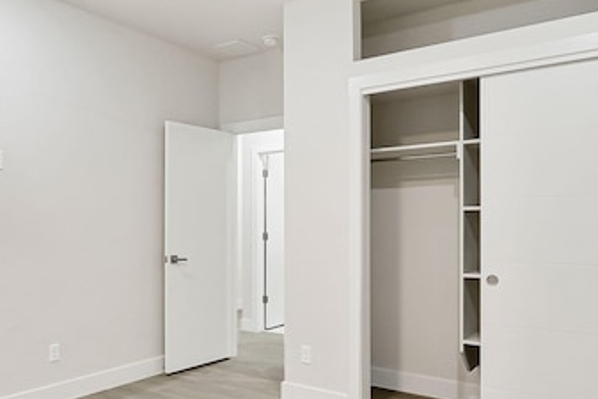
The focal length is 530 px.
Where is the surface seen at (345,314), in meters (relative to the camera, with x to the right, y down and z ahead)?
(0.30, 0.78, 3.54)

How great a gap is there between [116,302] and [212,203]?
129 centimetres

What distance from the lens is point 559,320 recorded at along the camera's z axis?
2931mm

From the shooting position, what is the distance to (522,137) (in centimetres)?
307

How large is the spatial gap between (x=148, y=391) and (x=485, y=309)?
2504 mm

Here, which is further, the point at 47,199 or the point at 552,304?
the point at 47,199

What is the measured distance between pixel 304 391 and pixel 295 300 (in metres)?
0.63

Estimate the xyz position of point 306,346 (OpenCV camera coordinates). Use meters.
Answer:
(0.04, 1.04, 3.69)

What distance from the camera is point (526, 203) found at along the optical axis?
305cm

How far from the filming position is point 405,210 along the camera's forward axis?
163 inches

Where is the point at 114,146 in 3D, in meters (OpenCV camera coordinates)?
(-1.48, -0.42, 4.11)

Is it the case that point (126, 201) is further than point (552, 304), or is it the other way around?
point (126, 201)

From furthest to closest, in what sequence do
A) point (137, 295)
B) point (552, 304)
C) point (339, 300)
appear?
point (137, 295), point (339, 300), point (552, 304)

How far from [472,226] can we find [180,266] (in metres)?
2.41

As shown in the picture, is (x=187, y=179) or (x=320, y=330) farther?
(x=187, y=179)

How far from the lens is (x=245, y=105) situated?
5.08m

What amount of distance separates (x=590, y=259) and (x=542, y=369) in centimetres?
65

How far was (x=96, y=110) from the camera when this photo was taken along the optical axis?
3.98 metres

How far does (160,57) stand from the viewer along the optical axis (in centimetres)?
457

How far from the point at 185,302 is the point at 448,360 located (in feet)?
7.19

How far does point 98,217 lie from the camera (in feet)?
13.0

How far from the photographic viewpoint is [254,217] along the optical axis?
21.7 feet

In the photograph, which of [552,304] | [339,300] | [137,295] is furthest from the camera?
[137,295]
